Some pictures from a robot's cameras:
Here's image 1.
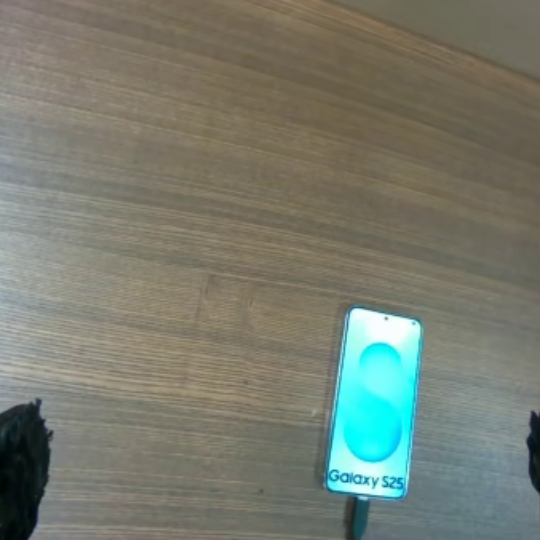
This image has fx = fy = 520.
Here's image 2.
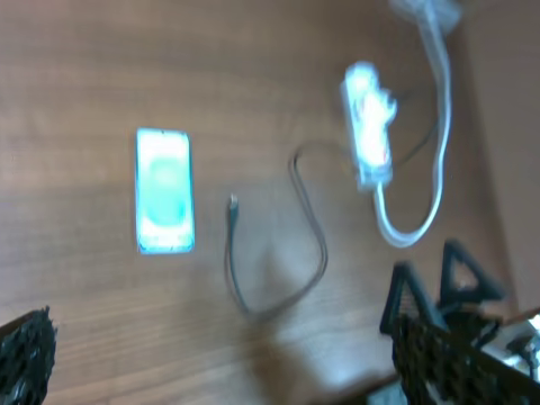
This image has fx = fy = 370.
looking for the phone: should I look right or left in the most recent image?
left
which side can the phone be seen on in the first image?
right
